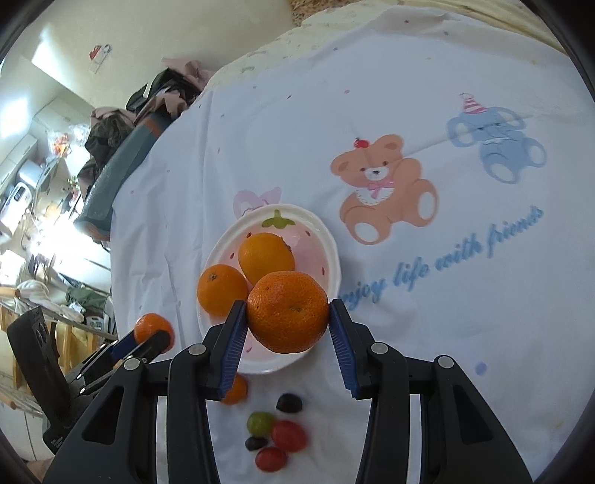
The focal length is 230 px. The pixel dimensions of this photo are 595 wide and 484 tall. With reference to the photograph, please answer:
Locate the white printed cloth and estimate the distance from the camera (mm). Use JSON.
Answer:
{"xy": [428, 93], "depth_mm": 221}

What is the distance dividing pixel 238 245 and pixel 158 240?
23.0 cm

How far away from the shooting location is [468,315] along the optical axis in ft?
0.444

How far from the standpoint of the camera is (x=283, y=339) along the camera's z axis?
10.7cm

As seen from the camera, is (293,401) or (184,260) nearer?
(293,401)

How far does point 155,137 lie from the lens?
62.6 centimetres

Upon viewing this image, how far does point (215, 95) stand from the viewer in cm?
53.7

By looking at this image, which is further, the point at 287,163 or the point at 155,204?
the point at 155,204

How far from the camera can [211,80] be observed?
64.9cm

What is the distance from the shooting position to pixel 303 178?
288 mm

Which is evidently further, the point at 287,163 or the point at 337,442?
the point at 287,163

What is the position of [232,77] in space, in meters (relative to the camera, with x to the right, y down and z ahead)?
(-0.182, -0.550, 0.576)

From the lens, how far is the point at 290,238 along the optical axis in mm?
267

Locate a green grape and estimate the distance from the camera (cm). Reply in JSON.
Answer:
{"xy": [260, 423], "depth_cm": 18.0}

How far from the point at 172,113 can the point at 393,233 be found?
86.1cm

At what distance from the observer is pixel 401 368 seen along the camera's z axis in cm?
6.3

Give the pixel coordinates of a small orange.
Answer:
[236, 390]

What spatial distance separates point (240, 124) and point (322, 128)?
21.3 cm

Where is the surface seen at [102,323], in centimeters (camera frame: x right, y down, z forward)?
(-184.3, 75.0, 162.8)

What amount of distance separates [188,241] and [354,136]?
308mm
